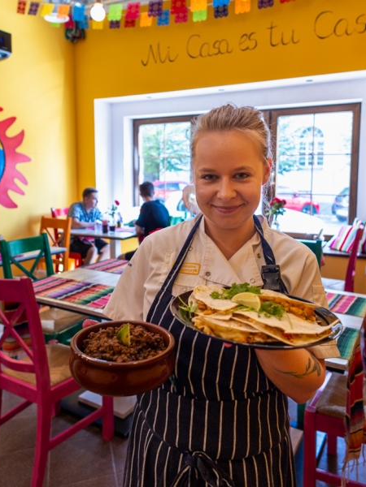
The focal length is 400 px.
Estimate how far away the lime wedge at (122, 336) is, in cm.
84.5
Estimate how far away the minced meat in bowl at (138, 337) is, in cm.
85.4
